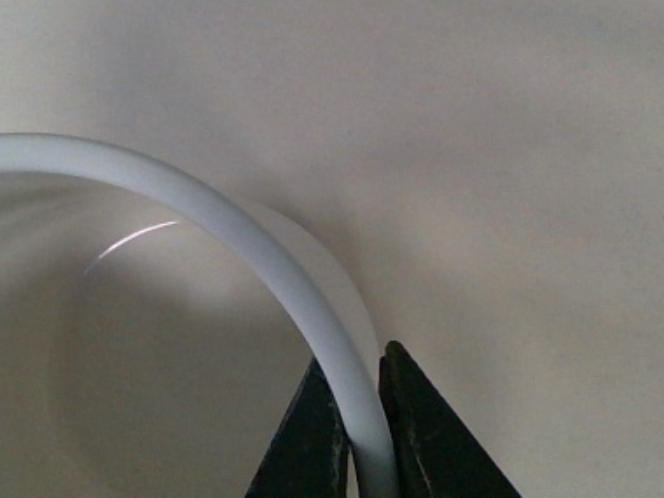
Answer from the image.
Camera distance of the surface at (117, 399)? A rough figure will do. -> That's 17 centimeters.
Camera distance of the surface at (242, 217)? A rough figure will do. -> That's 8 centimeters.
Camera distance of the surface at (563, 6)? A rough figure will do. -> That's 17 centimeters.
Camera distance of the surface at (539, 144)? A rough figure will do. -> That's 17 centimeters.
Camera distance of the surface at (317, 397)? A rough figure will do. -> That's 9 centimeters.
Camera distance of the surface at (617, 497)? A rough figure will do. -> That's 16 centimeters.
